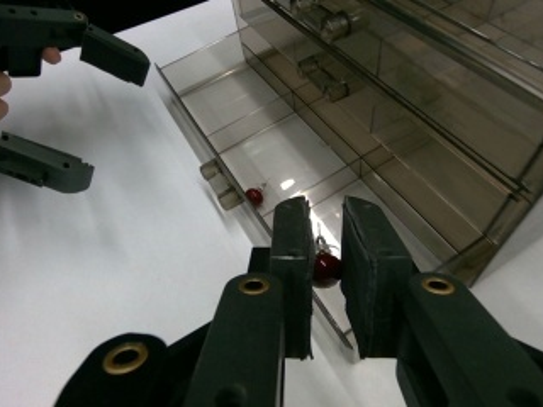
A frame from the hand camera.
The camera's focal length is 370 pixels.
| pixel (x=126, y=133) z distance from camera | 0.272 m. |
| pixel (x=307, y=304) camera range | 0.076 m. |
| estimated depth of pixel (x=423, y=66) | 0.128 m. |
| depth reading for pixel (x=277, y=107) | 0.260 m. |
